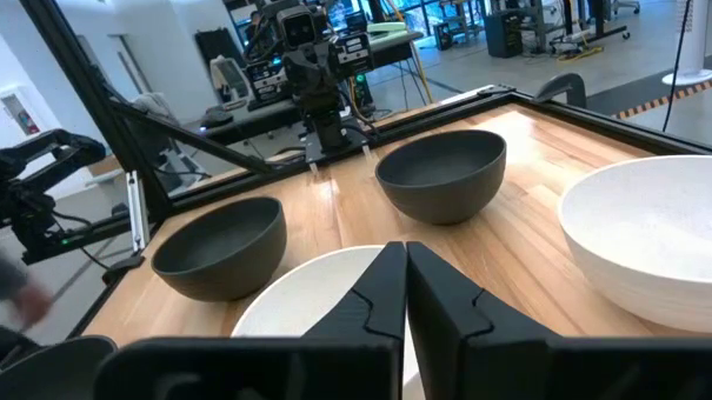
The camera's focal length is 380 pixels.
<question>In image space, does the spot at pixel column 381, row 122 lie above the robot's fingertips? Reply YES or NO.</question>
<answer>YES</answer>
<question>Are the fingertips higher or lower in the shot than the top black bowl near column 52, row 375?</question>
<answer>higher</answer>
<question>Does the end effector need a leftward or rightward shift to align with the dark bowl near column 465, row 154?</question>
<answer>right</answer>
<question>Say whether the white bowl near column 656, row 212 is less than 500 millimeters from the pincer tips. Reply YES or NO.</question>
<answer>YES</answer>
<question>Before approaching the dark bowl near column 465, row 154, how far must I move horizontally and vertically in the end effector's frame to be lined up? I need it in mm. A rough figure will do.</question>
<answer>right by 108 millimeters, down by 75 millimeters</answer>
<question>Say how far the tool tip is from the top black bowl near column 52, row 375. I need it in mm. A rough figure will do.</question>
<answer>372 millimeters</answer>
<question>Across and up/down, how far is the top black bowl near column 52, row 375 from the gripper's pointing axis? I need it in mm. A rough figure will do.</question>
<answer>left by 279 millimeters, down by 199 millimeters</answer>
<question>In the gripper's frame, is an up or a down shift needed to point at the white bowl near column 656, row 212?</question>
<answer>down</answer>
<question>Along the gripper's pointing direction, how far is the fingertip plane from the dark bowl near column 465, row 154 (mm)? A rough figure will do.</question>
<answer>388 millimeters</answer>
